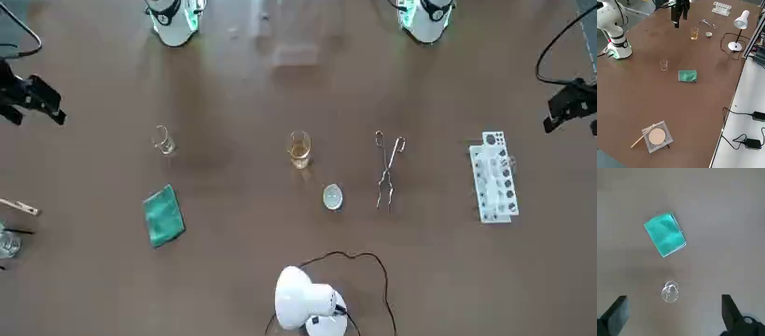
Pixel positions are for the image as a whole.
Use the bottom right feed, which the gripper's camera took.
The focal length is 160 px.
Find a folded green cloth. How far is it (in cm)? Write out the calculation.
Location: (665, 234)
Opposite edges: (656, 216), (675, 251)
Size in pixels = √((675 - 656)² + (251 - 216)²) = 40 px
Real size ≈ 15.1 cm
Distance from the camera = focal length × real size / size in pixels = 160 × 15.1 / 40 = 60.4 cm
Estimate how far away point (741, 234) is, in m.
0.616
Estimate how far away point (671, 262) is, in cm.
62.3
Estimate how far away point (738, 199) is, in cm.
60.5
